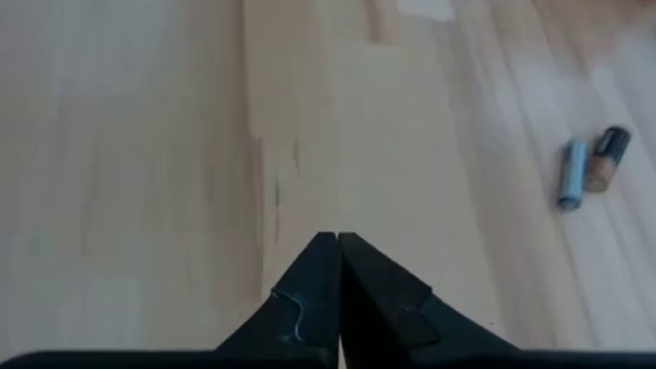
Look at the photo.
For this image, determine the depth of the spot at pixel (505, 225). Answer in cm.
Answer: 23.9 centimeters
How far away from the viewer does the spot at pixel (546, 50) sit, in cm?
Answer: 31.0 centimeters
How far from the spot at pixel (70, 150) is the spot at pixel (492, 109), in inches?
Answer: 8.6 inches
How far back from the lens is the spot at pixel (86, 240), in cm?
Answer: 16.5 centimeters
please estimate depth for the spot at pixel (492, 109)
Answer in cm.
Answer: 27.0 centimeters
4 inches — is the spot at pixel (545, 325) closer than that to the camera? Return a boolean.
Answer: false
